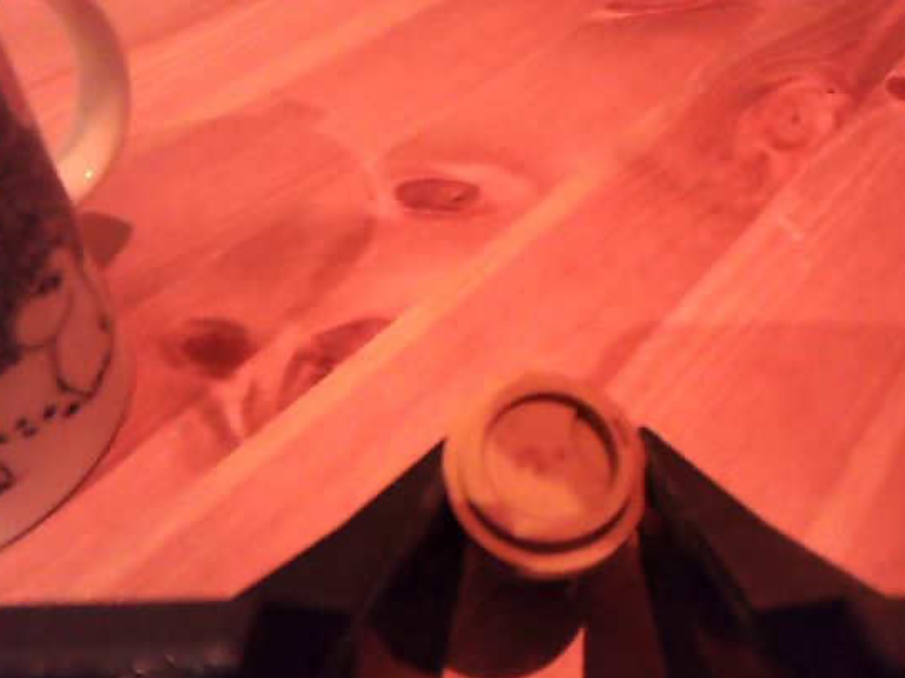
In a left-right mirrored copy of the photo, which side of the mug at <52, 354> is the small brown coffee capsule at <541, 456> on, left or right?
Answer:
Left.
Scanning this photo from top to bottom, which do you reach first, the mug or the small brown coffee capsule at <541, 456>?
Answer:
The mug.
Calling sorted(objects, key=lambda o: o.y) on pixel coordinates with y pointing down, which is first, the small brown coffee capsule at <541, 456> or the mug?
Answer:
The mug.
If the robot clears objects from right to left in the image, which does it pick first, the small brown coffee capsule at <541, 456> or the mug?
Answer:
The small brown coffee capsule.
